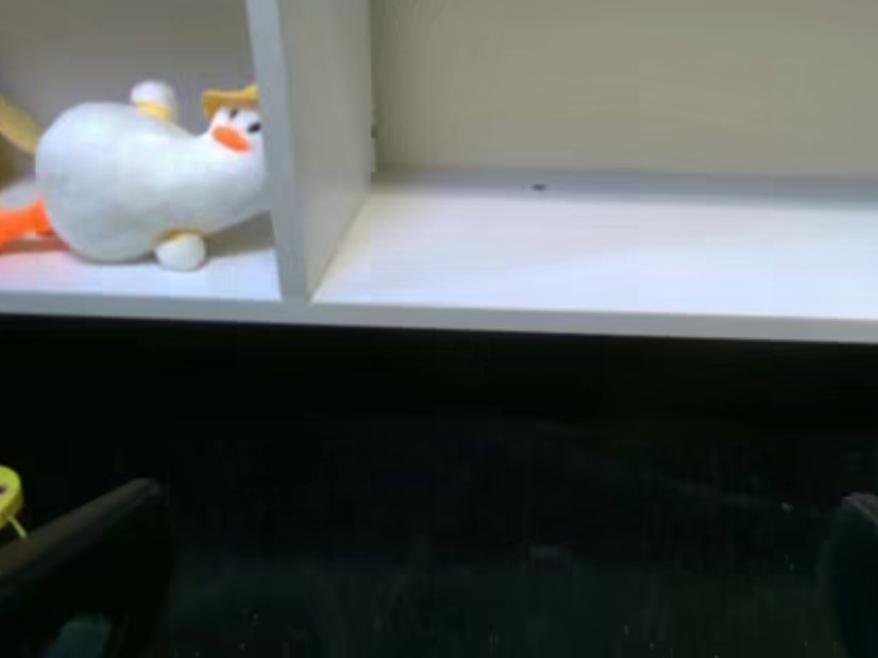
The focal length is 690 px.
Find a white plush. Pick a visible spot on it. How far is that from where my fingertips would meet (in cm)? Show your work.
Where the fingertips would meet: at (503, 498), depth ≈ 9.9 cm
White plush: at (149, 187), depth ≈ 31.9 cm
Forward = object depth − fingertip depth = 31.9 − 9.9 = 22.0 cm
Right of the fingertips ≈ -16.4 cm
Down from the fingertips ≈ -7.7 cm
Total distance = √(forward² + right² + down²) = √(22.0² + (-16.4)² + (-7.7)²) = 28.5 cm
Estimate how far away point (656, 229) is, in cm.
40.1
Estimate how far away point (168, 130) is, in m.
0.330
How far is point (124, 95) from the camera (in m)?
0.451
